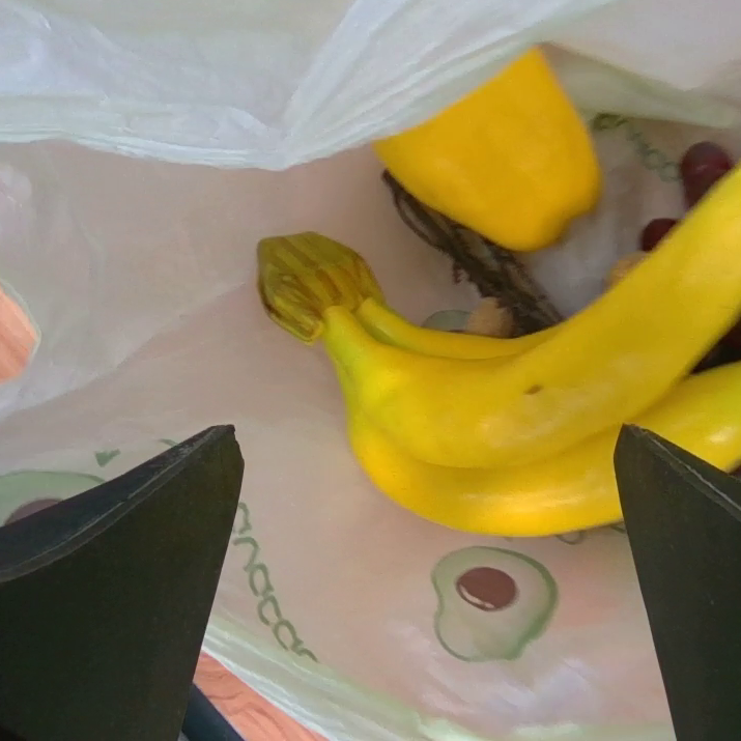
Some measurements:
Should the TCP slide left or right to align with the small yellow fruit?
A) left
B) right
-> B
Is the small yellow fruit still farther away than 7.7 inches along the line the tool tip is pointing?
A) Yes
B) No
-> B
